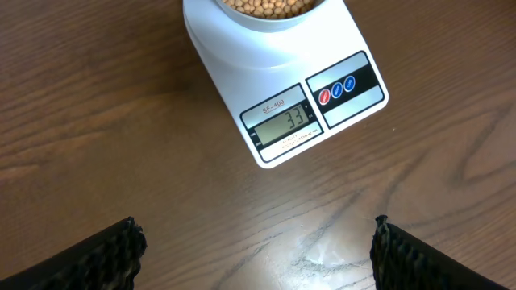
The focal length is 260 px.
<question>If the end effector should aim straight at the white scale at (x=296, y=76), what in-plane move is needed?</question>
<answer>right by 0.035 meters; up by 0.020 meters</answer>
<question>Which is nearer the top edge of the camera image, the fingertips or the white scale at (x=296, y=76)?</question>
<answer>the white scale at (x=296, y=76)</answer>
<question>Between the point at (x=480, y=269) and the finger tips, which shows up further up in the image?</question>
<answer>the finger tips</answer>
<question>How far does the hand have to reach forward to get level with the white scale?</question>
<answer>0.187 meters</answer>
